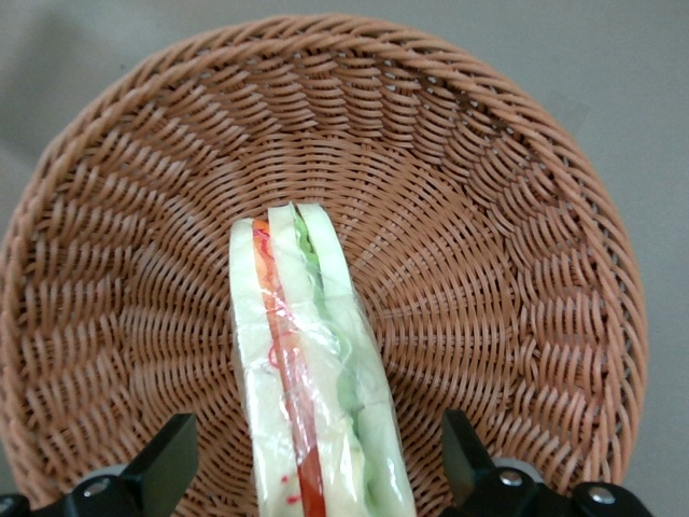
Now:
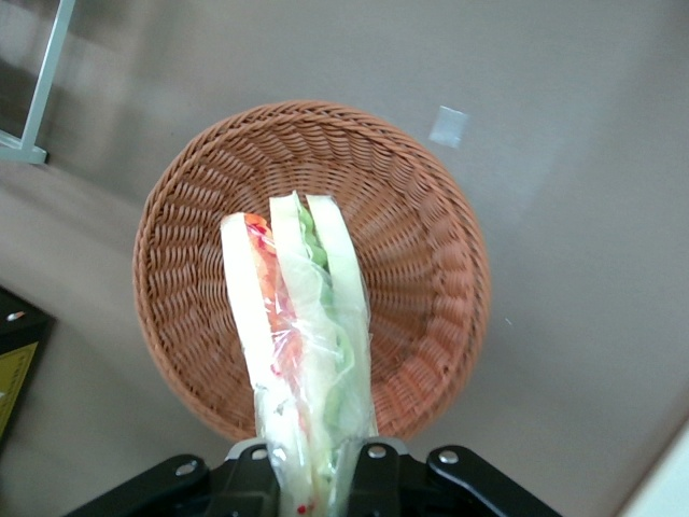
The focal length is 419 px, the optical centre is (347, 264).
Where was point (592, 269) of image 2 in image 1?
out of view
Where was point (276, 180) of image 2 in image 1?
[282, 158]
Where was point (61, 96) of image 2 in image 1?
out of view
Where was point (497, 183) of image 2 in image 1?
[625, 213]
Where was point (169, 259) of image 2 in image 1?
[76, 262]
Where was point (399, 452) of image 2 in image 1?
on the gripper
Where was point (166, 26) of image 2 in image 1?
out of view
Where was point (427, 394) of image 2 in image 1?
out of view
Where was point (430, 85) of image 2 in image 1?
[539, 53]
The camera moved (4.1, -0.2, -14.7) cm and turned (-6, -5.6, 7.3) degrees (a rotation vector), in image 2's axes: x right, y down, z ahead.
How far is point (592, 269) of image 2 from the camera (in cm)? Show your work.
In image 1: out of view, so can't triangulate
Estimated depth ≈ 35.5 cm
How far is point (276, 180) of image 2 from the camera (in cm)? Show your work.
In image 1: (282, 158)
Lens distortion: small
With the camera's turn undone = (282, 158) rotated by (6, 5.6, -7.3) degrees = (306, 118)
Parallax in y = 118 - 180 = -62 px
Pixels from centre = 118 - 264 = -146 px
Depth = (focal length × move down - pixels from centre × move ahead) / parallax = (419 × (-0.2) - (-146) × (-14.7)) / (-62) = (-83.8 - 2146.2) / (-62) = -2230 / (-62) = 36.0 cm
